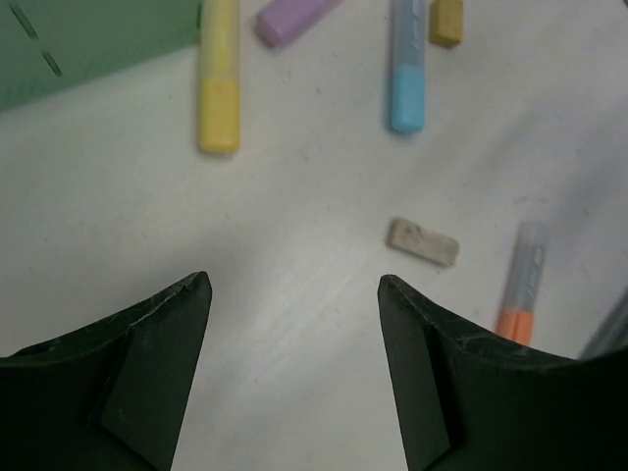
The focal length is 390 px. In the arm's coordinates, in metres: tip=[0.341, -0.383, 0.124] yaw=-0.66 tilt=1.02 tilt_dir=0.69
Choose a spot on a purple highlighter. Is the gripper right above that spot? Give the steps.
Purple highlighter: at (285, 19)
Where the gripper would land: (244, 280)
Error right in the picture ≈ 0.017 m
Error up in the picture ≈ 0.165 m
Picture right, in the arm's axes = (cos(yaw), sin(yaw)) = (cos(-0.66), sin(-0.66)) = (0.790, -0.613)
Picture up, in the arm's axes = (-sin(yaw), cos(yaw)) = (0.613, 0.790)
Move = error right × picture right + error up × picture up = 0.017 × (0.790, -0.613) + 0.165 × (0.613, 0.790) = (0.115, 0.120) m
Goal = tip + move = (0.341, -0.383) + (0.115, 0.120) = (0.456, -0.263) m
Length of the move = √(0.115² + 0.120²) = 0.166 m
Lined up (within 0.02 m)? 0.166 ≥ 0.02, so no
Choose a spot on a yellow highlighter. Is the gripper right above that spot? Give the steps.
Yellow highlighter: at (219, 132)
Where the gripper would land: (244, 280)
Error right in the picture ≈ -0.020 m
Error up in the picture ≈ 0.087 m
Picture right, in the arm's axes = (cos(yaw), sin(yaw)) = (cos(-0.66), sin(-0.66)) = (0.790, -0.613)
Picture up, in the arm's axes = (-sin(yaw), cos(yaw)) = (0.613, 0.790)
Move = error right × picture right + error up × picture up = -0.020 × (0.790, -0.613) + 0.087 × (0.613, 0.790) = (0.038, 0.081) m
Goal = tip + move = (0.341, -0.383) + (0.038, 0.081) = (0.379, -0.302) m
Length of the move = √(0.038² + 0.081²) = 0.089 m
Lined up (within 0.02 m)? 0.089 ≥ 0.02, so no
